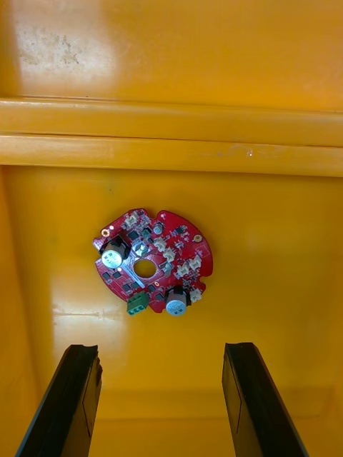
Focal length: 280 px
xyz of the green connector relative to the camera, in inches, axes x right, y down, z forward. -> (-0.8, 2.5, 8.8)
